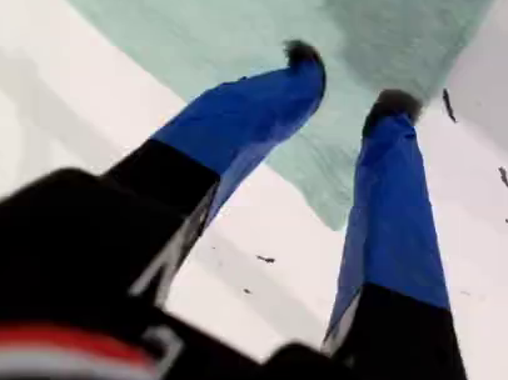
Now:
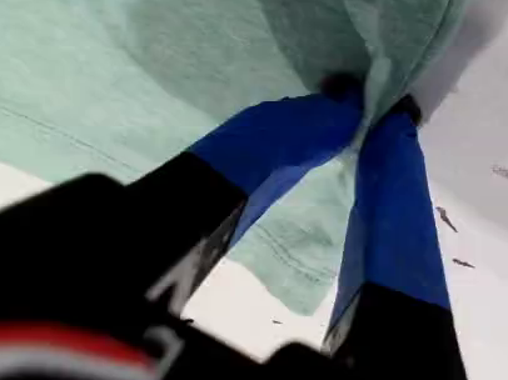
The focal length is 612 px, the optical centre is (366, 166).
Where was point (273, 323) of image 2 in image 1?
hidden
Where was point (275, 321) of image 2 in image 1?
hidden
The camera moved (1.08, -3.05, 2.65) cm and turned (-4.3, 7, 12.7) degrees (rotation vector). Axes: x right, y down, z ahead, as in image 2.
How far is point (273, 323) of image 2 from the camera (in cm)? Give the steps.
In image 1: hidden, so can't triangulate
Estimated depth: about 26.9 cm
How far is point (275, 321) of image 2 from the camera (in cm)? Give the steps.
In image 1: hidden, so can't triangulate
Estimated depth: about 26.9 cm
